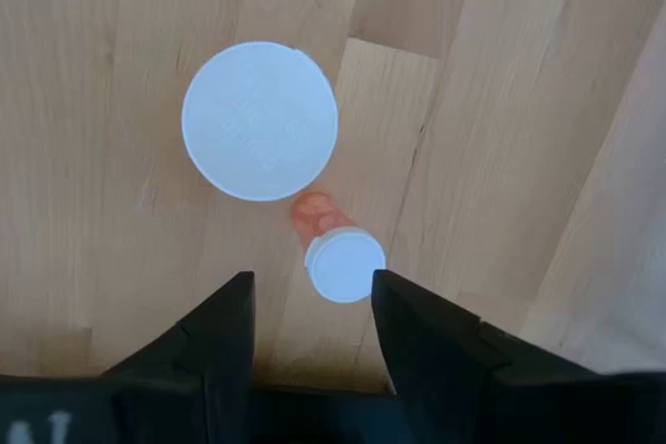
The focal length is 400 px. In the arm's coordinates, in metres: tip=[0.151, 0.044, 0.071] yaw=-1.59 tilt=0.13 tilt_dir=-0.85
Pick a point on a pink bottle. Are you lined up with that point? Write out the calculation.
Pink bottle: pixel (345, 257)
Spot straight below the gripper: (304, 256)
Error right in the image ≈ 0.014 m
Error up in the image ≈ 0.000 m
Image right, in the arm's axes = (cos(yaw), sin(yaw)) = (cos(-1.59), sin(-1.59)) = (-0.019, -1.000)
Image up, in the arm's axes = (-sin(yaw), cos(yaw)) = (1.000, -0.019)
Move = error right × image right + error up × image up = 0.014 × (-0.019, -1.000) + 0.000 × (1.000, -0.019) = (0.000, -0.014) m
Goal = tip + move = (0.151, 0.044) + (0.000, -0.014) = (0.151, 0.030) m
Length of the move = √(0.000² + (-0.014)²) = 0.014 m
Lined up (within 0.02 m)? 0.014 < 0.02, so yes
